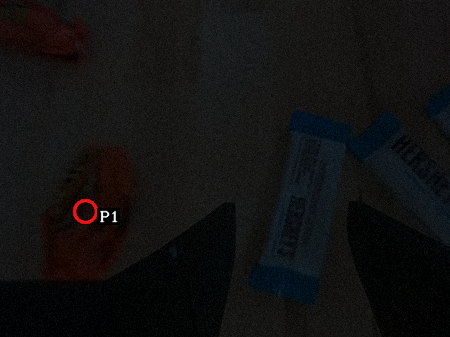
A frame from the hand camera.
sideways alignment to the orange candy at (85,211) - 9 cm left.
